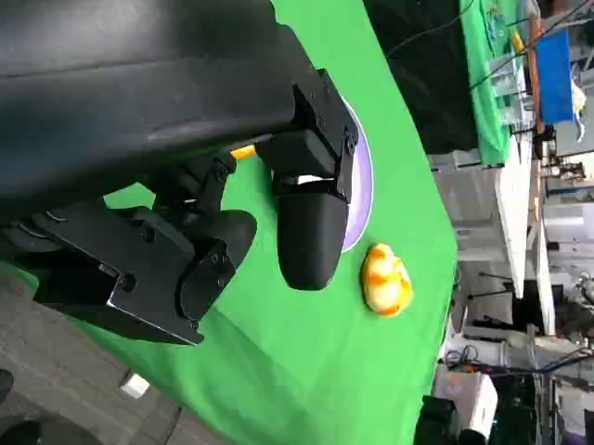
[request] For this image, is the camera closer to the spot at (509, 17) or not, when compared with the spot at (255, 367)?
A) No
B) Yes
[reply] A
[request] For this image, is the camera closer to the spot at (460, 163) or not, when compared with the spot at (442, 274)?
A) No
B) Yes
[reply] A
[request] Along the viewing direction, how far away is the spot at (495, 18)?
A) 46 cm
B) 99 cm
[reply] B
[request] Can you estimate how far the spot at (460, 163) is from the spot at (129, 400)?
A) 31 cm
B) 48 cm
C) 116 cm
D) 74 cm
[reply] C
[request] Find the distance between the spot at (463, 122) and the camera.
A) 103 cm
B) 173 cm
[reply] A
